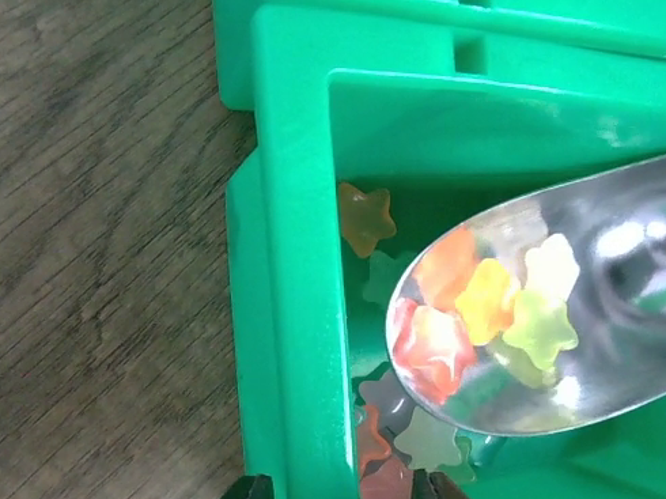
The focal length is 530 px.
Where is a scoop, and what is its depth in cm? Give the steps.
Pixel: (594, 294)
Edge pixels: (553, 188), (618, 414)
Apparent size = sqrt((618 - 553)^2 + (414 - 188)^2) = 235 px
Physical size ≈ 5.9 cm
Depth = focal length * physical size / apparent size = 530 * 5.9 / 235 = 13.3 cm
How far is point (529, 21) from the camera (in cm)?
8.8
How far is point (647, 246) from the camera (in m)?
0.141
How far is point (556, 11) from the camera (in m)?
0.089
